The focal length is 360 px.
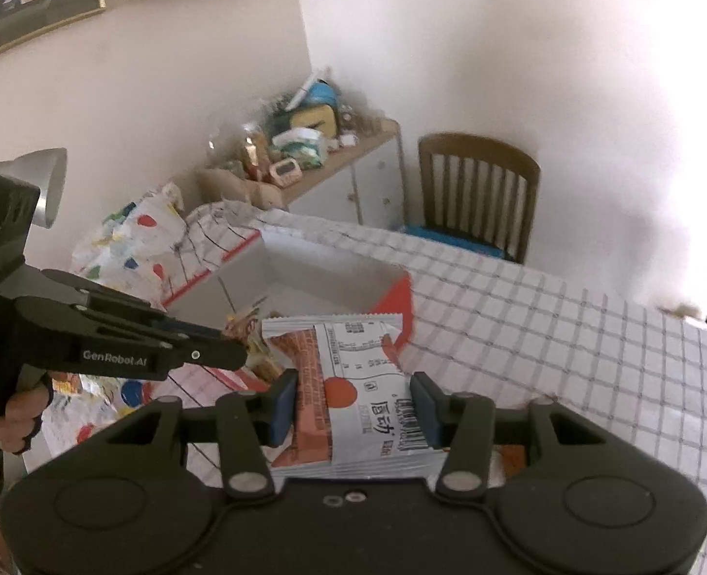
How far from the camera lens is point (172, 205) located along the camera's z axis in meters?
0.795

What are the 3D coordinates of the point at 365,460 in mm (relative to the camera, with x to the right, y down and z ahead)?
(4, 59, 115)

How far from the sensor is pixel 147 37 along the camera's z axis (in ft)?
2.182

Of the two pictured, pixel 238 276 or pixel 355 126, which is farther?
pixel 355 126

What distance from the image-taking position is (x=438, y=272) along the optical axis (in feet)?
1.895

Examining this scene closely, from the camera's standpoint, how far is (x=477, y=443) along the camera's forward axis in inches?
2.69

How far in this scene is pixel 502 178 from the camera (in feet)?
3.325

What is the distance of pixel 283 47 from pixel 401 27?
416mm

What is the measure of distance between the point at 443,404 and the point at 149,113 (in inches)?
39.67

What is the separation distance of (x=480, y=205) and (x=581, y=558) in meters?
1.214

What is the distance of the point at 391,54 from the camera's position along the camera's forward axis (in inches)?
39.91

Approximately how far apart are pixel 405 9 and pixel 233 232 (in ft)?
2.855

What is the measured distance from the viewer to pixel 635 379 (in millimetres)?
352

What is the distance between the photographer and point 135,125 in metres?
0.748

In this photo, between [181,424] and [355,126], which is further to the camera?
[355,126]

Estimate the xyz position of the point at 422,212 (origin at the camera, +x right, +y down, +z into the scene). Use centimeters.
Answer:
(26.0, -28.3, 132.7)

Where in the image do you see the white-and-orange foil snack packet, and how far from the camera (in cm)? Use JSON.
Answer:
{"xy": [364, 390], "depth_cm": 12.7}

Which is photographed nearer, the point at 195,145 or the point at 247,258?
the point at 247,258
